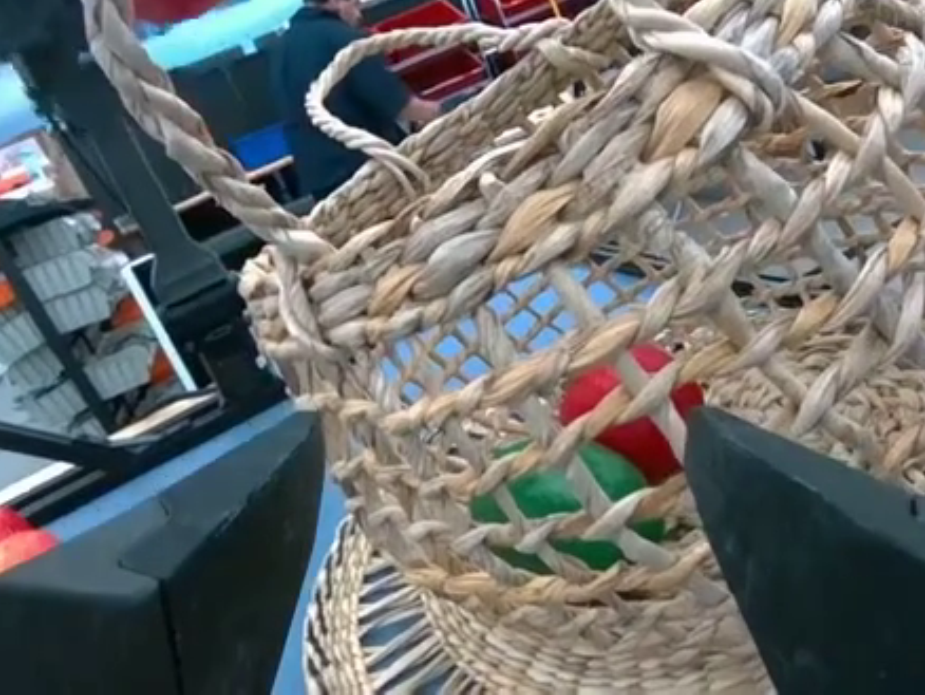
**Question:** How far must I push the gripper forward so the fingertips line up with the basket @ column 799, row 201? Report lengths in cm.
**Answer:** 4.7 centimetres.

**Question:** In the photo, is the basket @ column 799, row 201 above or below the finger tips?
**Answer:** Above.

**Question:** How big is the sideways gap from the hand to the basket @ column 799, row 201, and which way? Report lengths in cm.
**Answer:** Right 6.5 centimetres.

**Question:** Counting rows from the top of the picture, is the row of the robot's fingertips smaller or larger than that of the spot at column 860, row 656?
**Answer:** Smaller.

